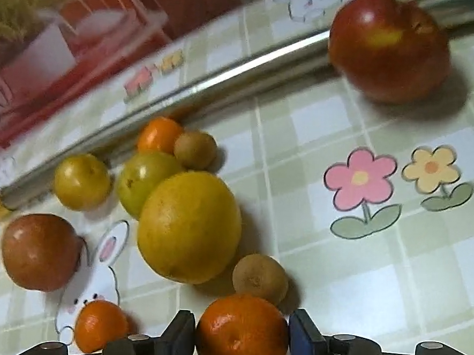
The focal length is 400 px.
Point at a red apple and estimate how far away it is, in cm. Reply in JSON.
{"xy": [386, 44], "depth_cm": 17.5}
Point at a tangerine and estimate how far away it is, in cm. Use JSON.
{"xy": [240, 334], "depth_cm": 12.6}
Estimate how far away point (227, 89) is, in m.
0.274
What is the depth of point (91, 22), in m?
0.536
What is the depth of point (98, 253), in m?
0.293
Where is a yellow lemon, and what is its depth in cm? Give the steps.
Pixel: (190, 223)
Opposite edges: (172, 280), (208, 172)
Size in the image = sqrt((208 - 172)^2 + (280 - 172)^2) = 114 px
True size: about 5.9 cm
Distance = focal length * true size / size in the image = 400 * 5.9 / 114 = 20.7 cm
